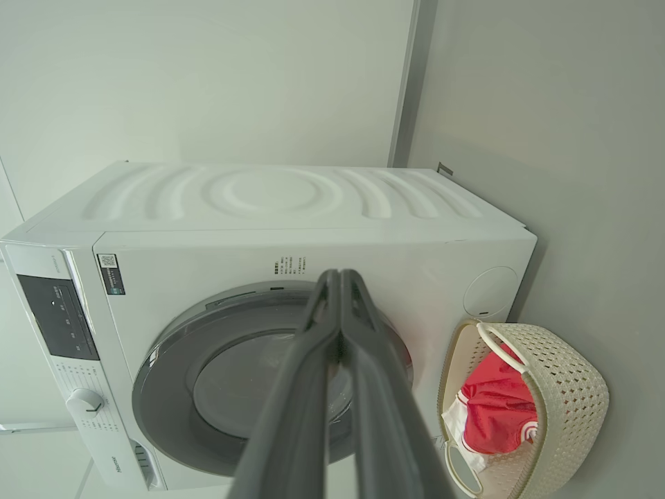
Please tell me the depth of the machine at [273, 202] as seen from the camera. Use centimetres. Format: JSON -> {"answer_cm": 59.9}
